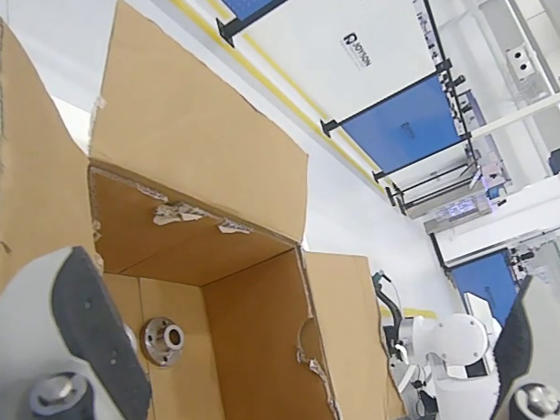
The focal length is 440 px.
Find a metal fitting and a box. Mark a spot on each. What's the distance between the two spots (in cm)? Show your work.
Metal fitting: pixel (162, 339), depth ≈ 49.8 cm
Box: pixel (262, 361), depth ≈ 54.6 cm
Difference in the image plane ≈ 11.5 cm
Depth difference = 54.6 - 49.8 = 4.8 cm
Distance = √(difference in the image plane² + depth difference²) = √(11.5² + 4.8²) = 12.5 cm
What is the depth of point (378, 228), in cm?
429.2
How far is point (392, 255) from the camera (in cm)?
443.0
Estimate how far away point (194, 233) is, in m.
0.445
